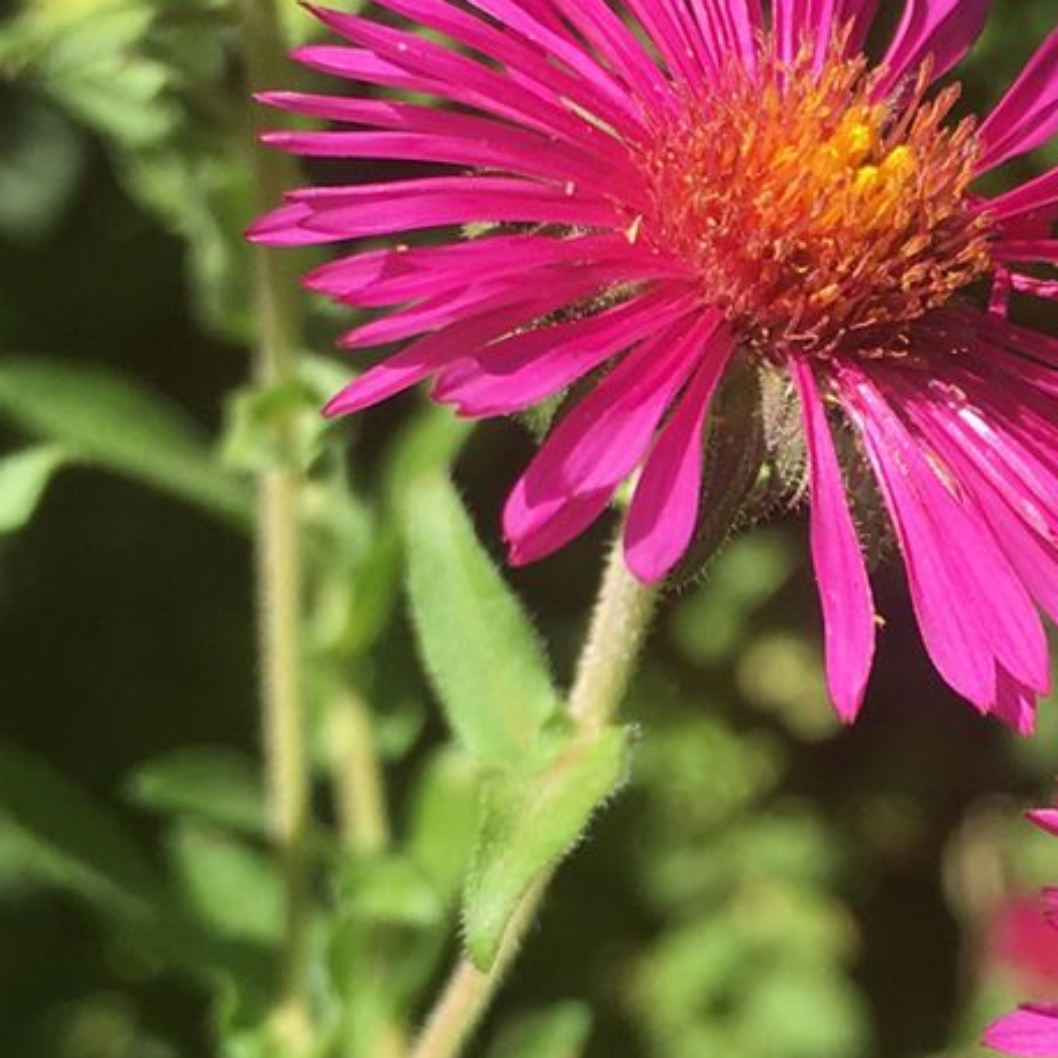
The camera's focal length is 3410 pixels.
> Depth reading at the thin green stem with hairs seen at x=444, y=1012? [centimetres]
Around 12.9 cm
> How wide should I open the fingers to get around the flower center florets seen at x=818, y=204? [centimetres]
Around 1.3 cm
> How far off is the plant stalk seen at x=273, y=550 from whoever took this picture? [centimetres]
Around 15.3 cm
